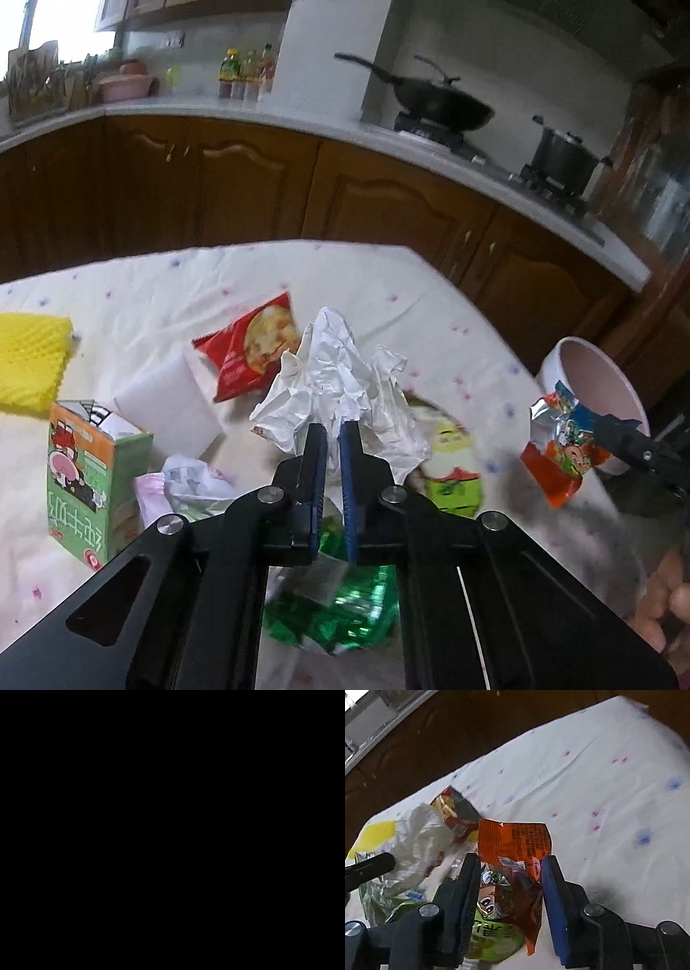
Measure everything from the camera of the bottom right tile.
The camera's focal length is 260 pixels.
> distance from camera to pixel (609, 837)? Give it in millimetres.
215 mm
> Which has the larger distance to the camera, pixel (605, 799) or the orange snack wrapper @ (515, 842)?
pixel (605, 799)
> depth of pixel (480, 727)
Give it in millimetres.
1402 mm
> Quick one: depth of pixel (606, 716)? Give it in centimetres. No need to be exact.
33 cm
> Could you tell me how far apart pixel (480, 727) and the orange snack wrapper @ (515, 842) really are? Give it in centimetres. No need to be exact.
141 cm
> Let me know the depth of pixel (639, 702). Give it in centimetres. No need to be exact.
64 cm
